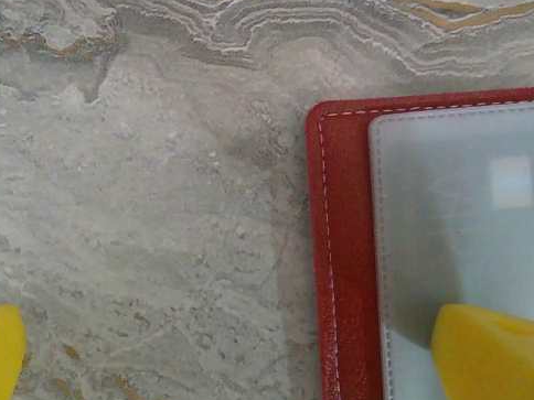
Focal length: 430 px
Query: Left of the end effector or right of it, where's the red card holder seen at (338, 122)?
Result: right
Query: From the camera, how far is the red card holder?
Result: 10.1cm
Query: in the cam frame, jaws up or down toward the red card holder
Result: up
